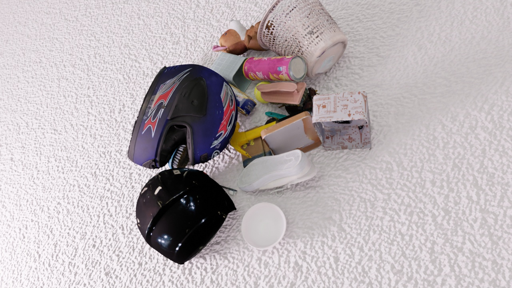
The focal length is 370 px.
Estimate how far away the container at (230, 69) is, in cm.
117.8
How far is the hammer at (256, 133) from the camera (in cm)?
102.8
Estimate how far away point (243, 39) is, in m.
1.136
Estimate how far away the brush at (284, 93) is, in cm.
102.1
